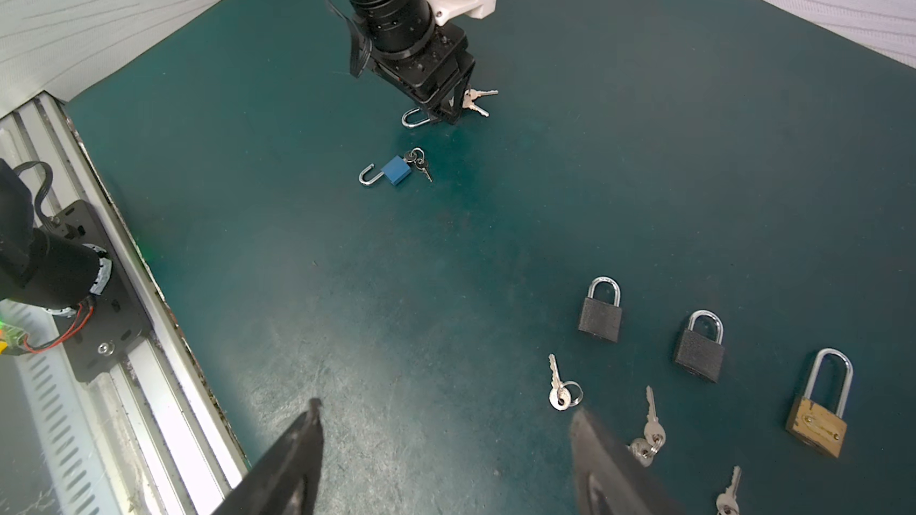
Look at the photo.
(1) Could you estimate how far the open shackle at pixel column 396, row 171 is from the camera? I need it in centimetres. Tell me briefly.
Solution: 38.7 cm.
(2) Quick sanity check: is the brass padlock at pixel column 816, row 424 closer than 50 cm to the end effector tips? Return a boolean.
Solution: True
(3) Sideways distance, fingertips to the open shackle at pixel column 396, row 171? I need it in centimetres. Reply in plain English.
Solution: Roughly 4.9 cm to the left for the open shackle at pixel column 396, row 171.
